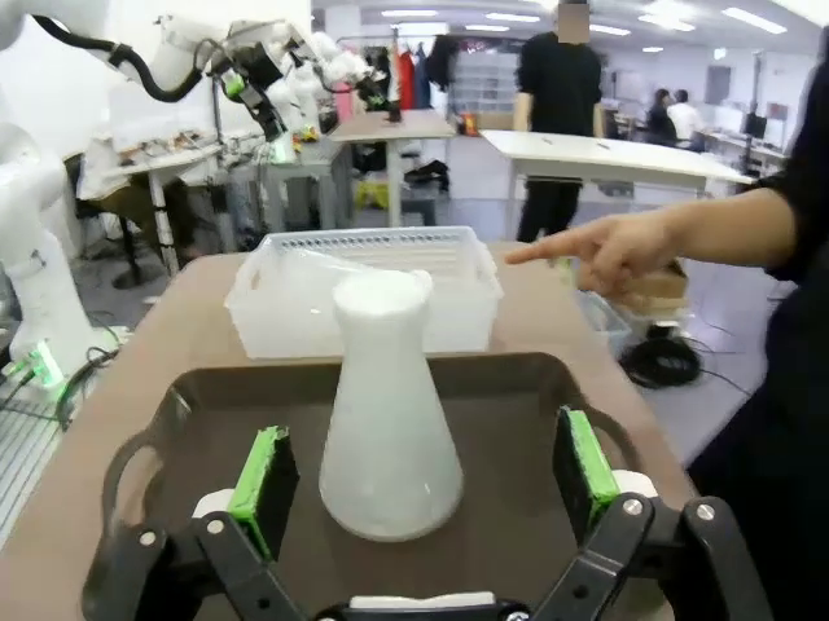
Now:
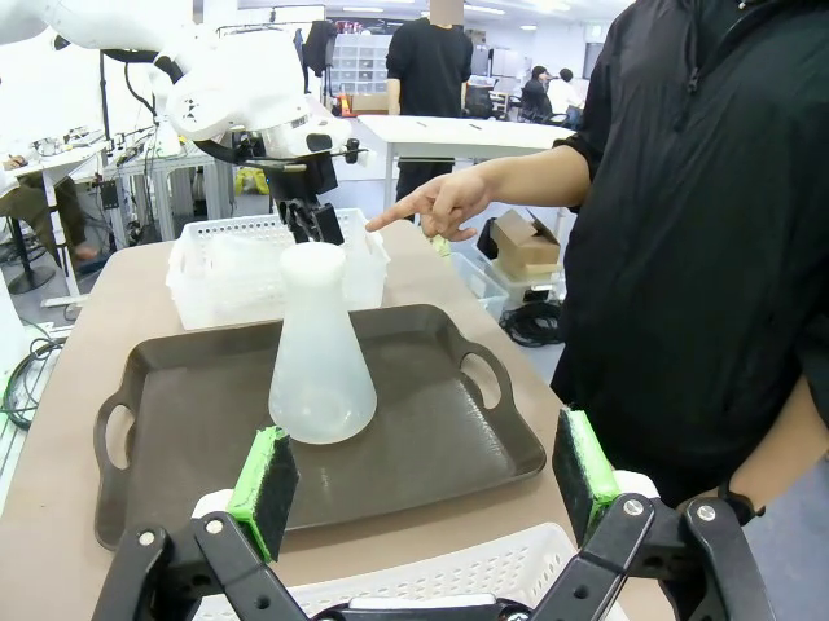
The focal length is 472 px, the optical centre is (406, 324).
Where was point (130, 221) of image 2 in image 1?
[245, 227]
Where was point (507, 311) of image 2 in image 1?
[627, 346]
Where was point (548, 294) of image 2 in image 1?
[672, 331]
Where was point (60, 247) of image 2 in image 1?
[165, 247]
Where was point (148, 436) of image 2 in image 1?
[174, 487]
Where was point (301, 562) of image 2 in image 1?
out of view
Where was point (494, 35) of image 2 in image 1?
[616, 57]
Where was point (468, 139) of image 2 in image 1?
[596, 158]
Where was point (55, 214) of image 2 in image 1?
[161, 214]
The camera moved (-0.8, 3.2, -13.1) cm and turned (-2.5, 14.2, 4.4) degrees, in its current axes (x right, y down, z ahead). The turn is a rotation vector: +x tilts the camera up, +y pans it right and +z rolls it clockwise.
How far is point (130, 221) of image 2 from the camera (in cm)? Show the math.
Match in image 1: (245, 227)
Lens distortion: too large to triangulate
Depth by eye ≈ 265.6 cm
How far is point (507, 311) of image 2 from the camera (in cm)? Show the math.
Match in image 1: (627, 346)
Lens distortion: too large to triangulate
Depth by eye ≈ 215.2 cm
